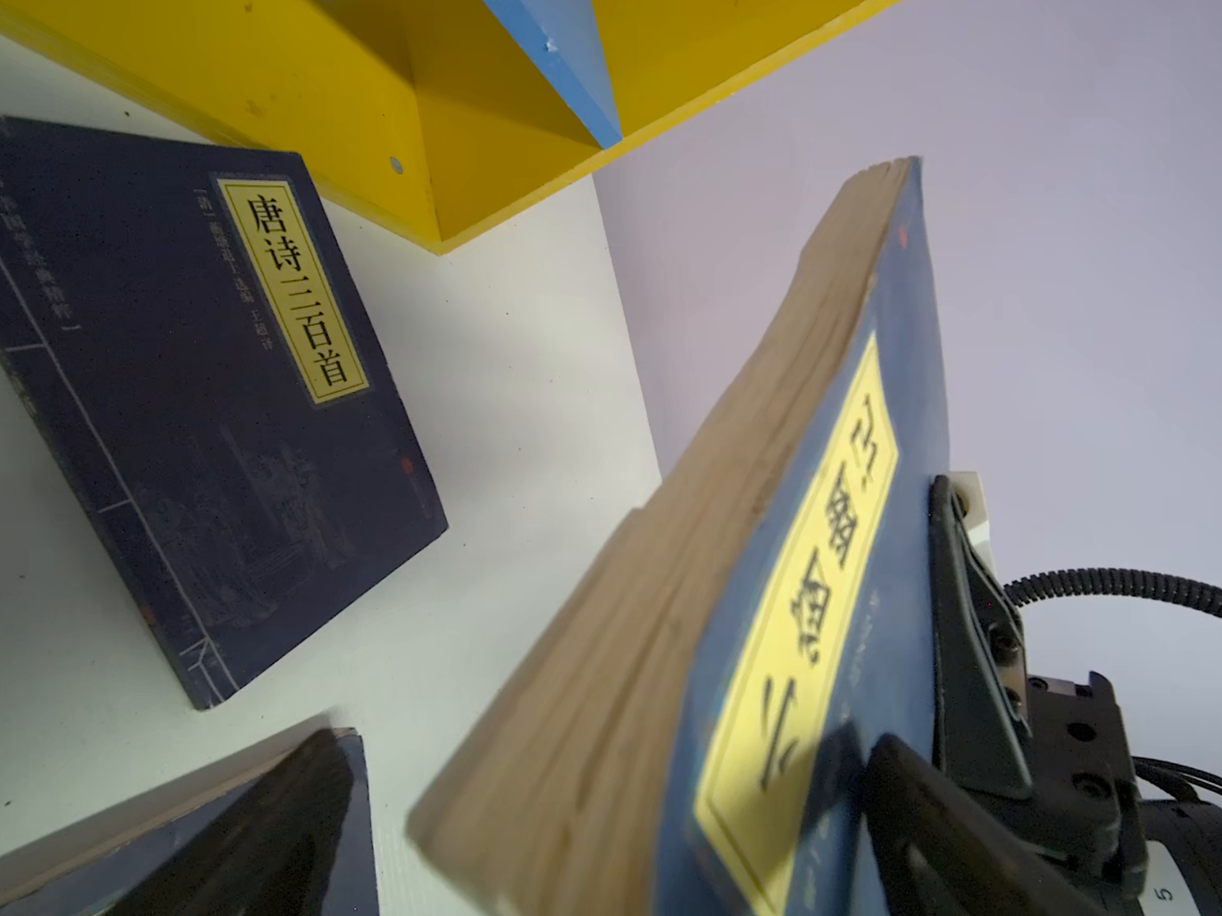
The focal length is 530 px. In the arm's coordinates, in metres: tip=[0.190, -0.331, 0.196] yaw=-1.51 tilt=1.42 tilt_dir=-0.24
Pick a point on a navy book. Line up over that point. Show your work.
Navy book: pixel (145, 264)
Going straight down, the gripper lands at: (71, 843)
Offset right in the picture ~ -0.082 m (as if seen from straight overhead; perspective puts the point's pixel right of the landing spot)
Offset up in the picture ~ 0.153 m
Picture right, in the arm's axes = (cos(yaw), sin(yaw)) = (cos(-1.51), sin(-1.51)) = (0.061, -0.998)
Picture up, in the arm's axes = (-sin(yaw), cos(yaw)) = (0.998, 0.061)
Move = offset right * picture right + offset up * picture up = -0.082 * (0.061, -0.998) + 0.153 * (0.998, 0.061) = (0.148, 0.091) m
Goal = tip + move = (0.190, -0.331) + (0.148, 0.091) = (0.338, -0.240) m
Distance to move = sqrt(0.148**2 + 0.091**2) = 0.174 m
Lined up already (within 0.02 m)? 0.174 >= 0.02, so no
